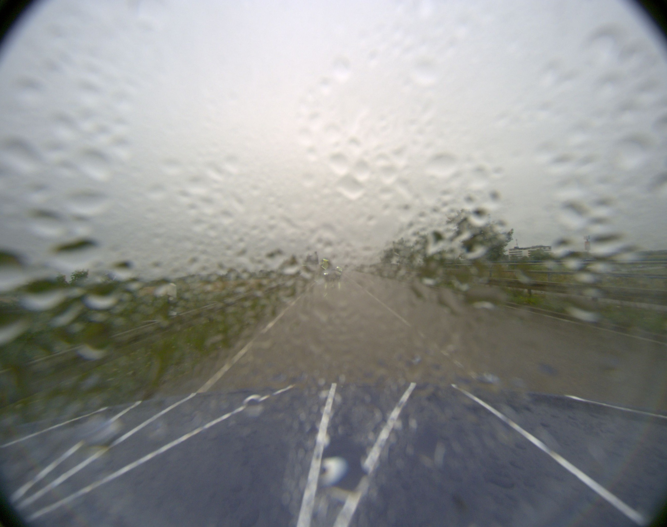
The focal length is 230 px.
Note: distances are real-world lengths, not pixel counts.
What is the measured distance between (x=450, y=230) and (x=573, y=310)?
1739 cm

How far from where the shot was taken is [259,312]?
8.54 m

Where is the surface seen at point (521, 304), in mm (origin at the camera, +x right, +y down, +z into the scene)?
(5924, 1196, 7411)

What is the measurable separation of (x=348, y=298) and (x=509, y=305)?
20.7ft

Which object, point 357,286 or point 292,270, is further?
point 292,270

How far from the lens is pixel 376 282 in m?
19.9

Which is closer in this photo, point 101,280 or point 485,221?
point 101,280

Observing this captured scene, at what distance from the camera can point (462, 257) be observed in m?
22.4

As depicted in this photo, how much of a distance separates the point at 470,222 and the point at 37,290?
25.0 meters

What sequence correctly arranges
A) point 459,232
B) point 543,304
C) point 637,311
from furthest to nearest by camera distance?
point 459,232 → point 543,304 → point 637,311

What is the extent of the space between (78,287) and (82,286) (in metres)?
0.68

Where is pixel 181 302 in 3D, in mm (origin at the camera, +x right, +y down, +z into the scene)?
(-6185, 1491, 9456)

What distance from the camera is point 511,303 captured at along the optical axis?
26.0 ft

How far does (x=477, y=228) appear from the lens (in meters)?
19.9

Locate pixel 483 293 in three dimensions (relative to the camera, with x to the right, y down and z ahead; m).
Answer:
(6.30, 1.16, 9.94)

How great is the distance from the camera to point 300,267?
6622 centimetres

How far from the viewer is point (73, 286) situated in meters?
8.70

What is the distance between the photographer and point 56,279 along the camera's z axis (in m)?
7.58

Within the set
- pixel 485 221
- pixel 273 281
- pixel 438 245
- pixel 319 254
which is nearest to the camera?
pixel 485 221

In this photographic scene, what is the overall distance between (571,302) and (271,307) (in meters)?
10.2

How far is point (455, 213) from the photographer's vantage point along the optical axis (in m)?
21.1

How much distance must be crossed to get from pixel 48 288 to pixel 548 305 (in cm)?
1723

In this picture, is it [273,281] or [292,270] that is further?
[292,270]
